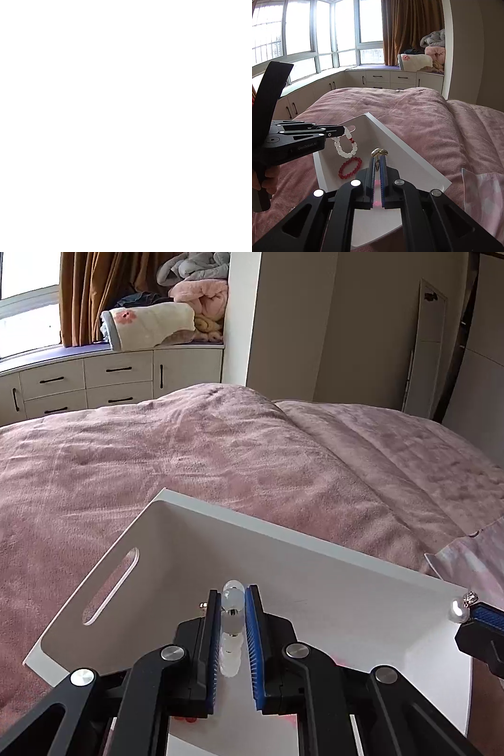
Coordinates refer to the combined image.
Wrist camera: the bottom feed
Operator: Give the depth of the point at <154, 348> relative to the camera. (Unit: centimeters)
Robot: The point at <154, 348> sits about 124 cm away.
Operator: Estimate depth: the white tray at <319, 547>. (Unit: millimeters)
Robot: Its depth is about 216 mm.
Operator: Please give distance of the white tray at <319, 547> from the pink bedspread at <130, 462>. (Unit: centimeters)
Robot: roughly 34 cm
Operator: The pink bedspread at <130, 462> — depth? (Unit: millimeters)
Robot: Roughly 431 mm.
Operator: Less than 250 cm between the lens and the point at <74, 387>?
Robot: Yes.
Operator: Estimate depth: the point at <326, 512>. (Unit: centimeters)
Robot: Roughly 34 cm.
